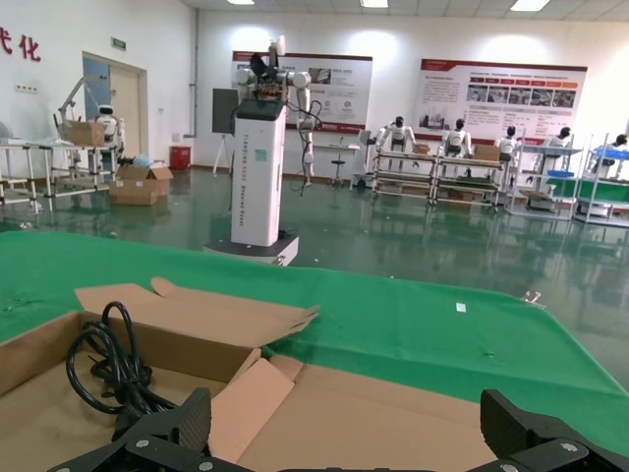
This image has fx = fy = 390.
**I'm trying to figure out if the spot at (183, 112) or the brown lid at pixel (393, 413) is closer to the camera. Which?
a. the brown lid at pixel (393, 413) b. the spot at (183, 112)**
a.

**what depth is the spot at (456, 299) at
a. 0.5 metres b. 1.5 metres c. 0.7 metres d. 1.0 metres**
c.

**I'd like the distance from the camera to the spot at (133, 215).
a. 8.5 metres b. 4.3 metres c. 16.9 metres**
b.

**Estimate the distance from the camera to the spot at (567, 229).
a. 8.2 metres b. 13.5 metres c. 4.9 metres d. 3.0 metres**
c.

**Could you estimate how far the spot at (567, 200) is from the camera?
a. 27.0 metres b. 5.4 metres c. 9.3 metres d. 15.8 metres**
b.

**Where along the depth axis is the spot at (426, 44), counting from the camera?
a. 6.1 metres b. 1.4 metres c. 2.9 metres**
a.

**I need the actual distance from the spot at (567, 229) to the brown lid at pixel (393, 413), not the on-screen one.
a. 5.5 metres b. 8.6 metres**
a.

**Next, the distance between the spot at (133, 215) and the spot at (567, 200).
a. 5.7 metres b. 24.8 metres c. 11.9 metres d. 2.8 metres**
a.

